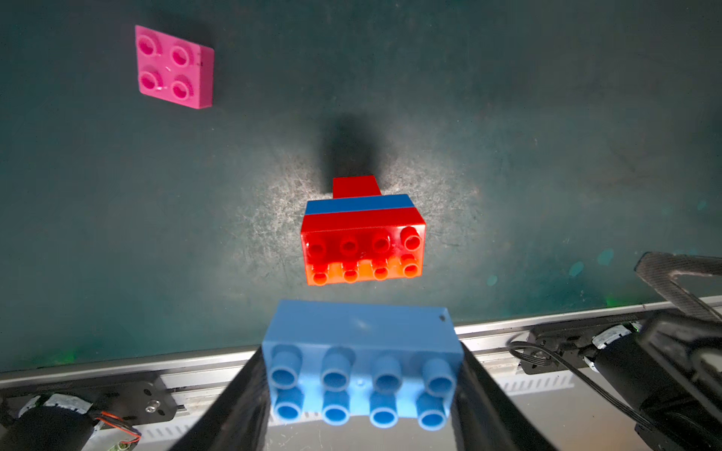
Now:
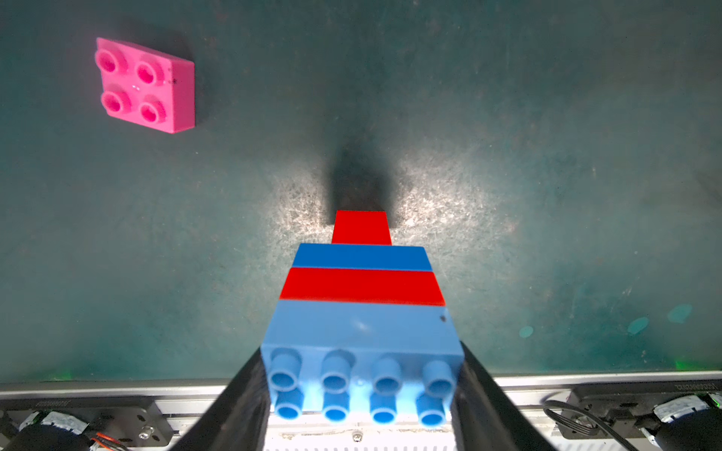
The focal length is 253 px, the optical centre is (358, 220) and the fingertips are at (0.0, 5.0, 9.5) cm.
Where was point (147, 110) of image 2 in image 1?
[177, 88]
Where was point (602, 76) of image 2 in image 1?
[538, 66]
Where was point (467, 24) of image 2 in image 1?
[437, 23]
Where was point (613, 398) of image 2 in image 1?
[561, 333]
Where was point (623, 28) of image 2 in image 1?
[551, 29]
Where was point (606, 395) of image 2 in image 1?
[556, 331]
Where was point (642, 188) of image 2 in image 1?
[572, 155]
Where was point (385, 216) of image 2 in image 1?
[375, 181]
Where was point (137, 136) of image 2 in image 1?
[164, 112]
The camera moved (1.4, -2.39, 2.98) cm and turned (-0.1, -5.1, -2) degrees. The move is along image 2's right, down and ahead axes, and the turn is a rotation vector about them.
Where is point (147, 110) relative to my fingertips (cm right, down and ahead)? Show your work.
Match in image 1: (177, 88)
Lens distortion: small
Without the rotation = (177, 88) rotated by (0.1, 5.1, 2) degrees = (213, 89)
Parallax in x = 213 − 147 = 66 px
Pixels from centre = 213 − 358 = -145 px
Depth = (focal length × move right − pixels from centre × move ahead) ÷ parallax = (253 × 1.4 − (-145) × 2.98) ÷ 66 = (354.2 − (-432.1)) ÷ 66 = 786.3 ÷ 66 = 11.9 cm
Right of the camera ≈ -9.9 cm
Down from the camera ≈ -4.8 cm
From the fingertips = (right, down, depth) − fingertips = (-9.9, -4.8, 11.9) − (0.0, 5.0, 9.5) = (-9.9, -9.8, 2.4) cm
Between the fingers? no
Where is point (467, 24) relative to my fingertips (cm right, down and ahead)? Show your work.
Match in image 1: (437, 23)
Lens distortion: small
Without the rotation = (437, 23) rotated by (0.1, 5.1, 2) degrees = (470, 19)
Parallax in y = 19 − 24 = -5 px, too small to triangulate
Depth by eye ≈ 11.9 cm
Right of the camera ≈ 5.2 cm
Down from the camera ≈ -8.6 cm
From the fingertips = (right, down, depth) − fingertips = (5.2, -8.6, 11.9) − (0.0, 5.0, 9.5) = (5.2, -13.6, 2.4) cm
Between the fingers? no
